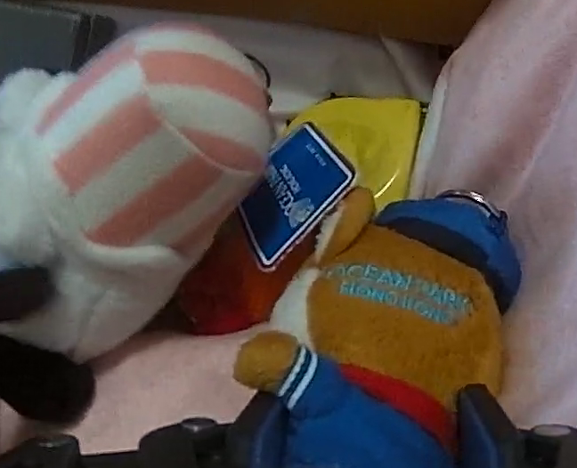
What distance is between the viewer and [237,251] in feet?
0.693

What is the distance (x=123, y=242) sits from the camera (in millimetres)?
169

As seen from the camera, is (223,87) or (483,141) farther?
(483,141)

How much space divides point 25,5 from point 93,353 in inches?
5.40

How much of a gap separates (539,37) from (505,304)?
7.8cm

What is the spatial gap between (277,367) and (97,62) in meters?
0.088

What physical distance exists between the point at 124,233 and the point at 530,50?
12.5 cm

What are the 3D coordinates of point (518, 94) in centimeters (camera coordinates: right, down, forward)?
(6.6, -4.1, 18.4)

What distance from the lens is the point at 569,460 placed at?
3.27 inches

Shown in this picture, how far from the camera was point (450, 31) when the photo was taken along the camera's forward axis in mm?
234

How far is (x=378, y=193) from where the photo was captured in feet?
0.746

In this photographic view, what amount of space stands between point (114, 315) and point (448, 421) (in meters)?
0.100

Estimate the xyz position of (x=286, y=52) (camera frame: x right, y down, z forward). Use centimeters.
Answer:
(-0.2, -7.2, 25.7)

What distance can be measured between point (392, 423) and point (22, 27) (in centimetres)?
20.2

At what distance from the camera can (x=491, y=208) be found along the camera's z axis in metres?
0.185

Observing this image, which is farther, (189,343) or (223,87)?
(189,343)

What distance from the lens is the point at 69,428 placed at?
198 millimetres

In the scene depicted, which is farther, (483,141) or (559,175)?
(483,141)

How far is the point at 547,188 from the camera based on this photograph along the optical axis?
0.541 ft

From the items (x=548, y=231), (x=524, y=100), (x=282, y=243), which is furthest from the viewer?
(x=282, y=243)

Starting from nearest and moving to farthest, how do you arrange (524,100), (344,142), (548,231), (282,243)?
(548,231)
(524,100)
(282,243)
(344,142)

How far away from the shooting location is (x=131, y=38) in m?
0.159

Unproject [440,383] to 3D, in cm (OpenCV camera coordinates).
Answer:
(3.3, 3.3, 14.0)
